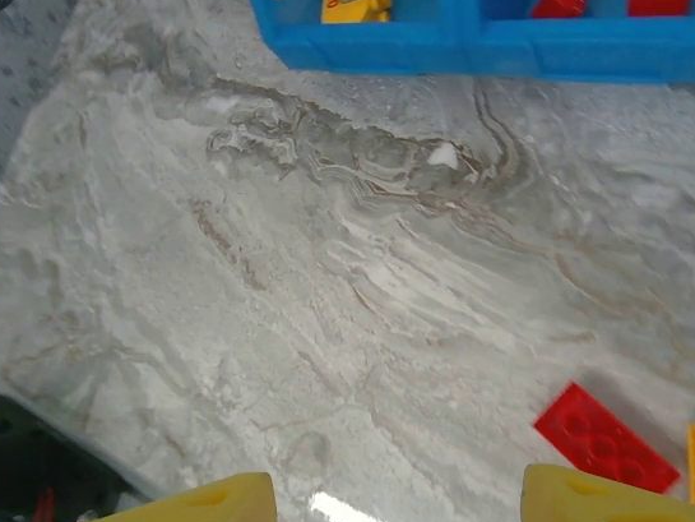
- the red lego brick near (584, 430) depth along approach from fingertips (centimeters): 12.7
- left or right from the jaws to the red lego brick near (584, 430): right
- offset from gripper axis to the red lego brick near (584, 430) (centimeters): right by 9.6, down by 9.1
